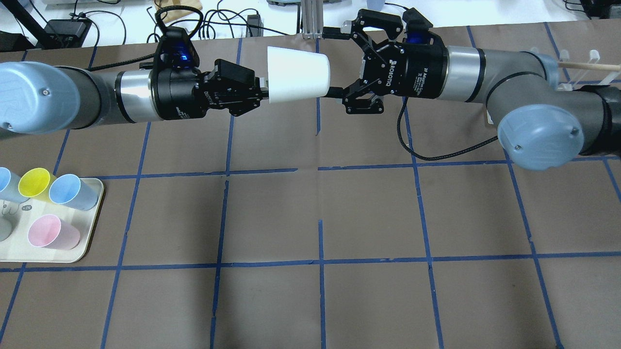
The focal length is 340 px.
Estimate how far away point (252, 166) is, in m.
0.901
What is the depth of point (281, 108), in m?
0.964
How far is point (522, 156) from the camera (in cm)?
39.2
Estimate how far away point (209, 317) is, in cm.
74.7
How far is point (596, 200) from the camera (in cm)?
81.0
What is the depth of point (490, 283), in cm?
74.7
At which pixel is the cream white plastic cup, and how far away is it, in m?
(7, 222), 0.855 m
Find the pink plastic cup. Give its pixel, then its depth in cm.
(49, 231), 81.3 cm
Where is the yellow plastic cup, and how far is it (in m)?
(35, 183), 0.857 m
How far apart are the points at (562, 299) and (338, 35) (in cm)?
73.0
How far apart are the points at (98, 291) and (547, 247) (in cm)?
103.6
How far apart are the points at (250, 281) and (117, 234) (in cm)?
36.0
